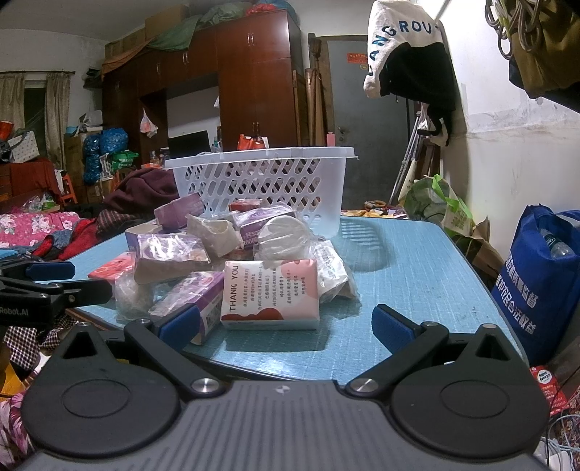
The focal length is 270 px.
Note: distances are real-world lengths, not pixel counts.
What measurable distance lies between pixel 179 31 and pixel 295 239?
324.8cm

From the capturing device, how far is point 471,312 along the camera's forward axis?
0.194 m

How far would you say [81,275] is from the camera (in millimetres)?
302

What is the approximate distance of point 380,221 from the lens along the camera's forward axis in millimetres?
461

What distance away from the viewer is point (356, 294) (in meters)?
0.240

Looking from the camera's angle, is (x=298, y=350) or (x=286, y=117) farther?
(x=286, y=117)

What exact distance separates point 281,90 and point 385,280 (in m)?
2.450

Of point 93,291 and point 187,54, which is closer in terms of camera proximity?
point 93,291

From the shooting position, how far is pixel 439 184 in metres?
0.734

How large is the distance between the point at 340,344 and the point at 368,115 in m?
2.718

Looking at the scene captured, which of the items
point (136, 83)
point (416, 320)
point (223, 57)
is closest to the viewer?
point (416, 320)

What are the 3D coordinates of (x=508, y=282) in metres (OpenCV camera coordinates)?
(0.500, 0.093, 0.458)

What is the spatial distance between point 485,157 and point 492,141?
0.092m

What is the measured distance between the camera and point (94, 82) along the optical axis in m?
2.599

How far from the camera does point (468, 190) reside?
103.7 cm

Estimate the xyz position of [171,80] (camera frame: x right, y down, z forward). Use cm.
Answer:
(-129.9, -179.2, 242.0)

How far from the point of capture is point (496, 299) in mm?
498

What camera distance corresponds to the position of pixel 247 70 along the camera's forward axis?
7.294 ft

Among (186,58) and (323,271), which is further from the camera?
(186,58)

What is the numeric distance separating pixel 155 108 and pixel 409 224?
3471mm

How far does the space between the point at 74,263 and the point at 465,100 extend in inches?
57.59

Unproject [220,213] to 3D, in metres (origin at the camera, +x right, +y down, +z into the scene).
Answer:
(-0.099, -0.042, 0.388)

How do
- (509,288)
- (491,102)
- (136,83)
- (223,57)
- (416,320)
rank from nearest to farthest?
(416,320) < (509,288) < (491,102) < (223,57) < (136,83)
